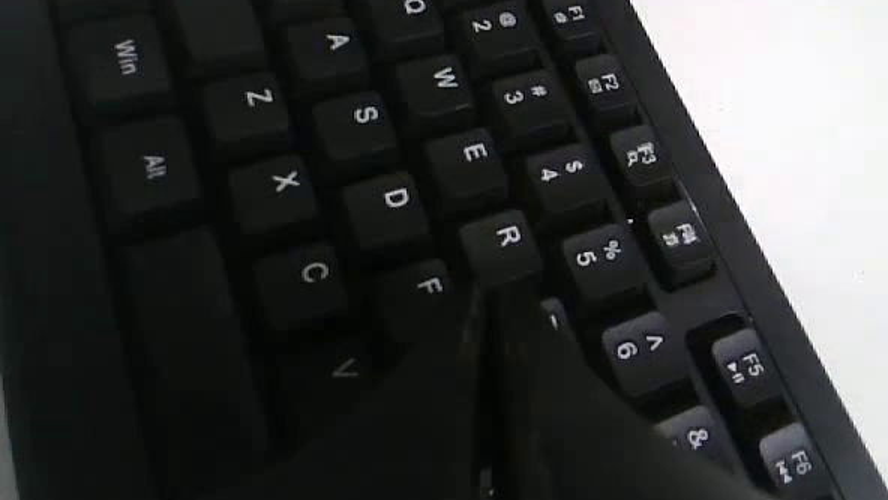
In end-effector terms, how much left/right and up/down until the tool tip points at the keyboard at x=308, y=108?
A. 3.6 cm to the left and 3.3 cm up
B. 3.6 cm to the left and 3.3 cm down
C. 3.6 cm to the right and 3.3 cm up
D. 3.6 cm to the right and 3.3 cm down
A.
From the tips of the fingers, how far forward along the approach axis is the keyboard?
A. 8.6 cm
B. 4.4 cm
B.
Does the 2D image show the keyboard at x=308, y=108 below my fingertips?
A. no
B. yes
A.
